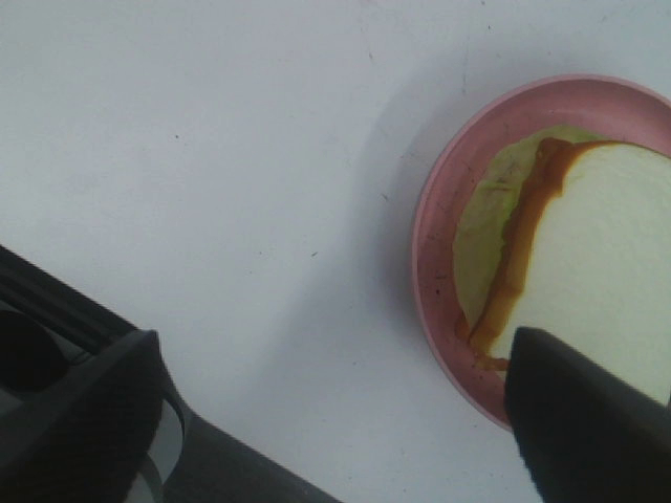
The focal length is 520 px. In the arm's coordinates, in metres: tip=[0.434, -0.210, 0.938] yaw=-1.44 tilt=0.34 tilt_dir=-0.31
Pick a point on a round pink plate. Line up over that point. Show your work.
Round pink plate: pixel (432, 262)
Going straight down, the gripper lands at: (279, 265)
Offset right in the picture ≈ 0.091 m
Offset up in the picture ≈ 0.002 m
Picture right, in the arm's axes = (cos(yaw), sin(yaw)) = (cos(-1.44), sin(-1.44)) = (0.130, -0.991)
Picture up, in the arm's axes = (-sin(yaw), cos(yaw)) = (0.991, 0.130)
Move = offset right × picture right + offset up × picture up = 0.091 × (0.130, -0.991) + 0.002 × (0.991, 0.130) = (0.014, -0.090) m
Target = tip + move = (0.434, -0.210) + (0.014, -0.090) = (0.448, -0.300) m
Distance to move = √(0.014² + (-0.090)²) = 0.091 m
Lined up before the move (within 0.02 m)? 0.091 ≥ 0.02, so no
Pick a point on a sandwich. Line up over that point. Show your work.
Sandwich: pixel (608, 252)
Going straight down, the gripper lands at: (279, 265)
Offset right in the picture ≈ 0.171 m
Offset up in the picture ≈ 0.013 m
Picture right, in the arm's axes = (cos(yaw), sin(yaw)) = (cos(-1.44), sin(-1.44)) = (0.130, -0.991)
Picture up, in the arm's axes = (-sin(yaw), cos(yaw)) = (0.991, 0.130)
Move = offset right × picture right + offset up × picture up = 0.171 × (0.130, -0.991) + 0.013 × (0.991, 0.130) = (0.035, -0.168) m
Target = tip + move = (0.434, -0.210) + (0.035, -0.168) = (0.469, -0.378) m
Distance to move = √(0.035² + (-0.168)²) = 0.172 m
Lined up before the move (within 0.02 m)? 0.172 ≥ 0.02, so no
